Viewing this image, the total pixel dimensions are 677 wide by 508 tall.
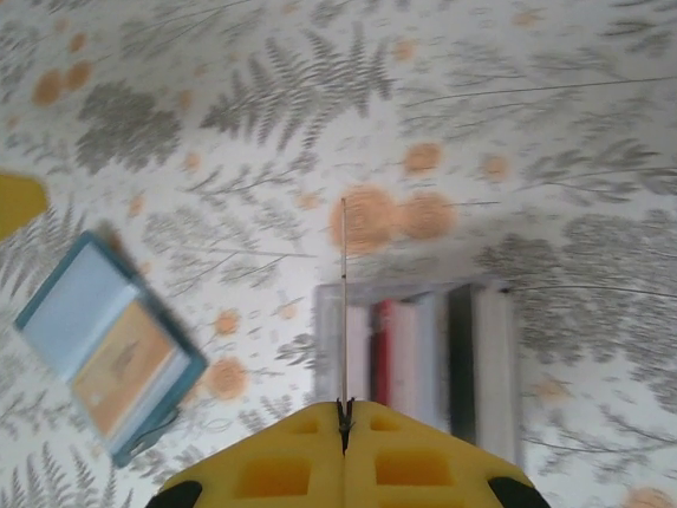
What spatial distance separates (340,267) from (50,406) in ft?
0.90

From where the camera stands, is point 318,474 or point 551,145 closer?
point 318,474

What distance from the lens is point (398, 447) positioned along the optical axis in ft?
0.23

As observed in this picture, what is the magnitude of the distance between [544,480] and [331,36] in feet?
1.04

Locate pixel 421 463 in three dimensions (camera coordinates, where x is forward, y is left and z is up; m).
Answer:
(0.071, -0.013, -0.032)

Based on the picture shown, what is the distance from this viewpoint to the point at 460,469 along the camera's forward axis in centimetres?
6.5

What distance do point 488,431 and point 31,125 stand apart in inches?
19.42

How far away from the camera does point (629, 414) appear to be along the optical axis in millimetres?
231

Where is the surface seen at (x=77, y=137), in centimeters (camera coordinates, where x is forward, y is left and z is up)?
(42.1, 24.1, 10.8)

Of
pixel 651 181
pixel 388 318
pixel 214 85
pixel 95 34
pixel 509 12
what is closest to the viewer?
pixel 388 318

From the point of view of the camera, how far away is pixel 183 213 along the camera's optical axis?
35.9 cm

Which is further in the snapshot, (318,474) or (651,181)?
(651,181)

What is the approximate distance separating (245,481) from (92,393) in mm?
329

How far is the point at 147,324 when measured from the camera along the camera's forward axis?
334 millimetres

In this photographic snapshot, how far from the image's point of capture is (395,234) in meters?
0.29

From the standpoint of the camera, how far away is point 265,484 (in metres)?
0.07

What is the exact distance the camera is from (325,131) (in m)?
0.33

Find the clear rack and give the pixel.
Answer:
[325,333]
